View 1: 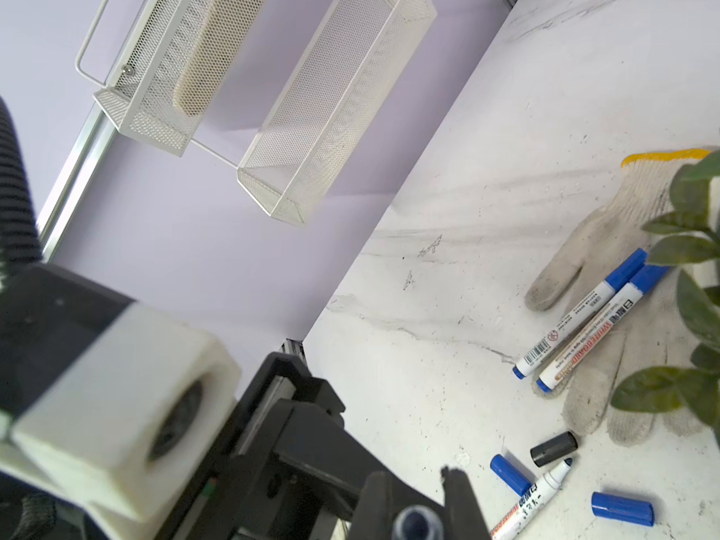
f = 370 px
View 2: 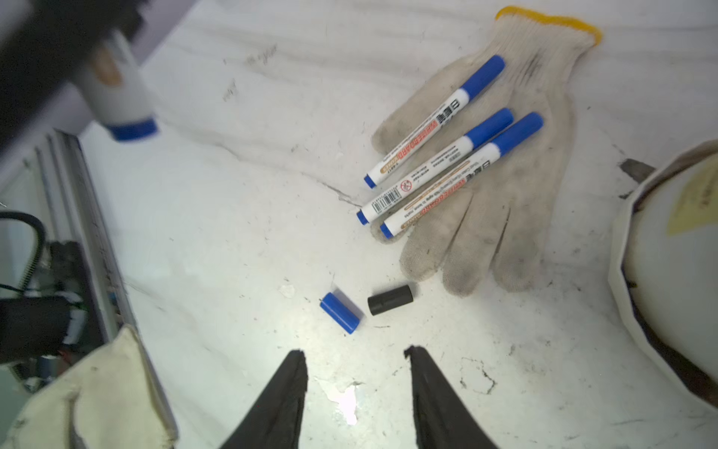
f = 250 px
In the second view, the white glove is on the right.
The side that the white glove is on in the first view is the right.
